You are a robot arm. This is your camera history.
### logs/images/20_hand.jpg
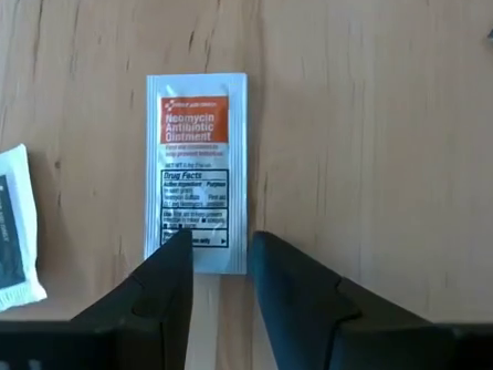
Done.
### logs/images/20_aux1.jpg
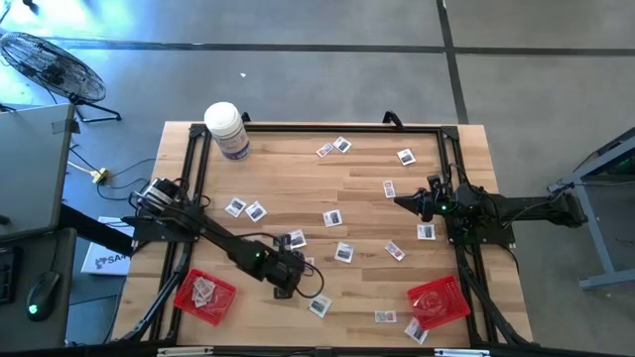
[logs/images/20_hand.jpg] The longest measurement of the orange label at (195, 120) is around 0.02 m.
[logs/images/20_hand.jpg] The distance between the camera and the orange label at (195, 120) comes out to 0.11 m.
